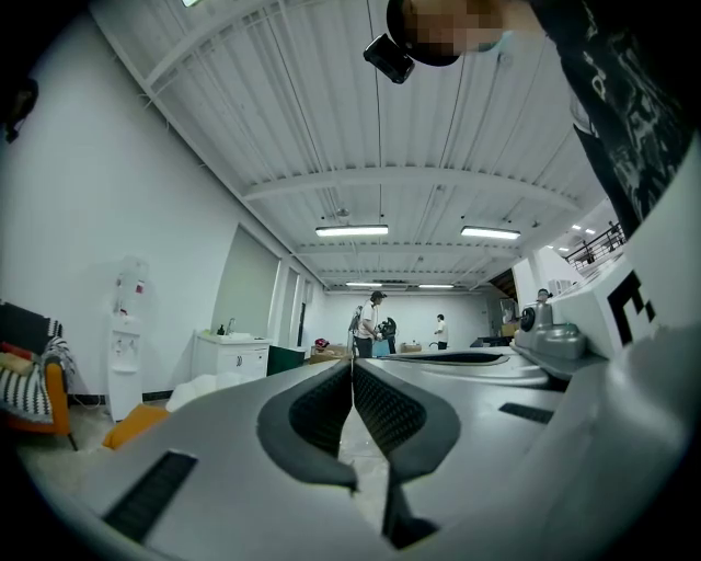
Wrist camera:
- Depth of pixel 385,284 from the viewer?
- about 16.7 feet
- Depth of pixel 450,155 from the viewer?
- about 4.7 feet
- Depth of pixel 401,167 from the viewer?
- about 5.6 feet
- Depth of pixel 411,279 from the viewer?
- about 15.9 feet
